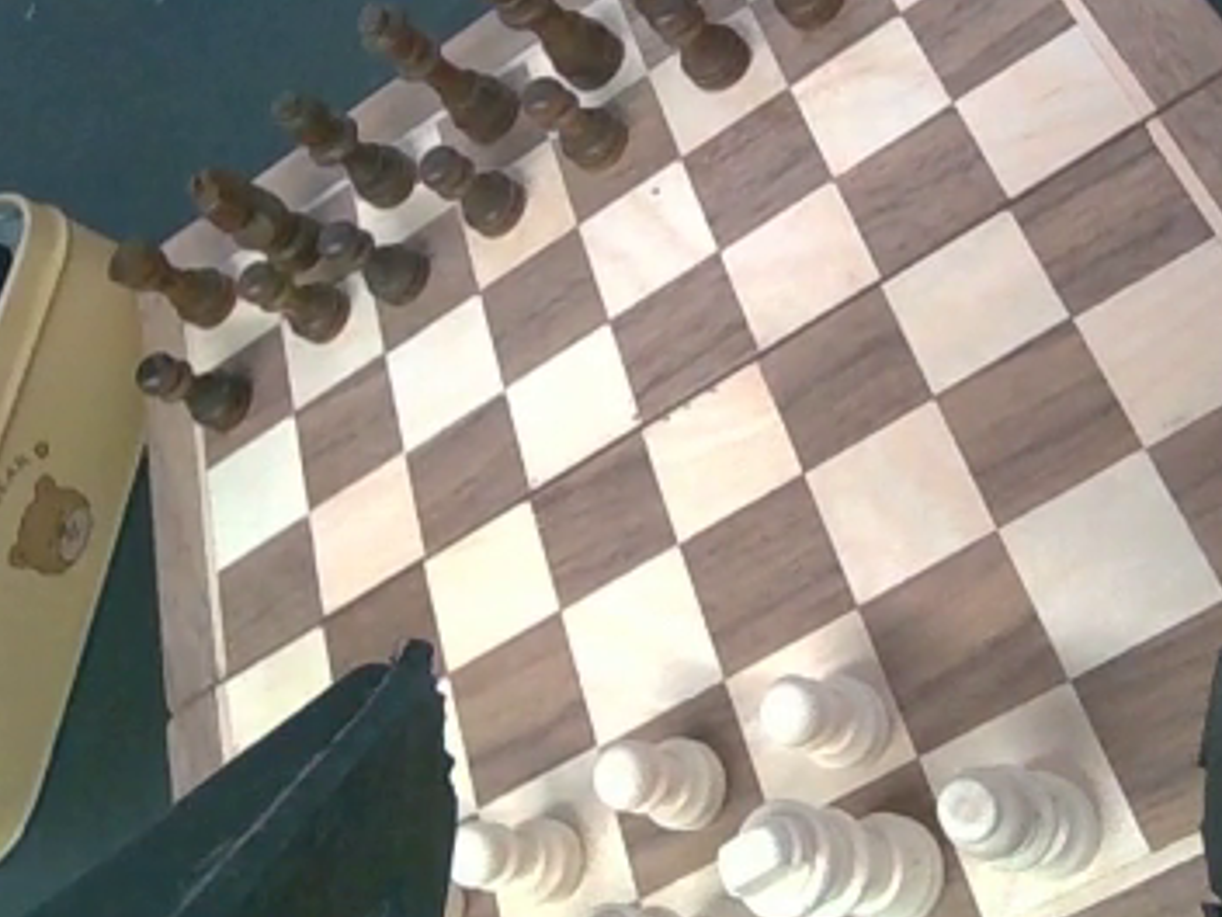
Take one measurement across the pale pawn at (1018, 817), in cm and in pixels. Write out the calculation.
Actual span ≈ 1.4 cm
Edge pixels: (1018, 769), (1018, 870)
Span in the image = 870 - 769 = 101 px
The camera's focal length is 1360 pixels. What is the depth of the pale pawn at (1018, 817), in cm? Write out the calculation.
Depth = focal length · actual span / span in the image = 1360 · 1.4 / 101 = 18.9 cm
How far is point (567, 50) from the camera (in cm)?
33.5
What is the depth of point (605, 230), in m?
0.32
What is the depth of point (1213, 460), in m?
0.24
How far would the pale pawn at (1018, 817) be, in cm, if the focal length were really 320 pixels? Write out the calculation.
Depth = focal length · actual span / span in the image = 320 · 1.4 / 101 = 4.4 cm
